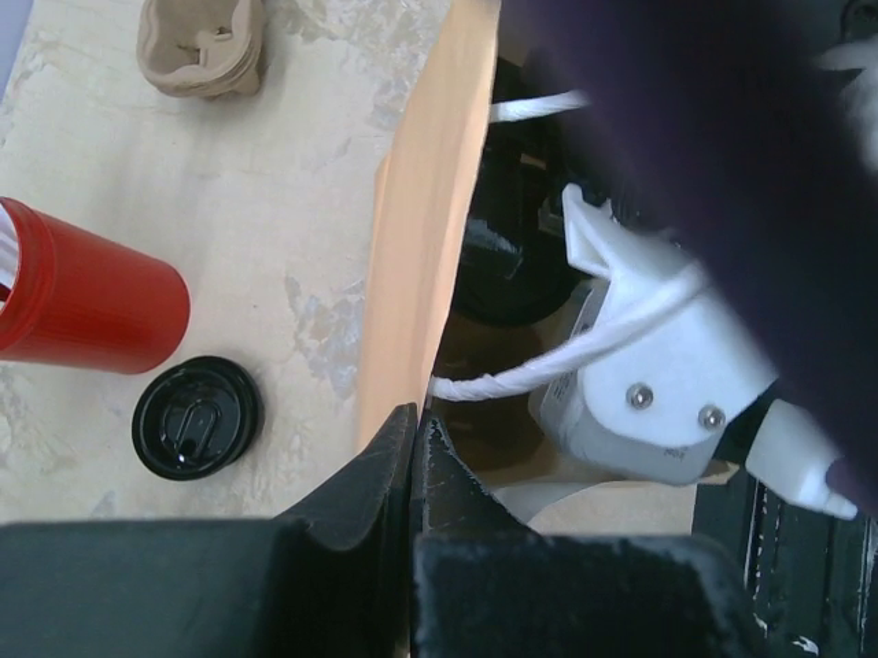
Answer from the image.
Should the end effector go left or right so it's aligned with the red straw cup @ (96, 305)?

left

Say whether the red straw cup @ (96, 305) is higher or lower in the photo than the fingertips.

higher

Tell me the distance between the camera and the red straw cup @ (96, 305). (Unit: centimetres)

36.8

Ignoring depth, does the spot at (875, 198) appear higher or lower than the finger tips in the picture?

higher

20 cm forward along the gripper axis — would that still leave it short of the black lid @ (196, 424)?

no

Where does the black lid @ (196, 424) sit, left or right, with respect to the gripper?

left

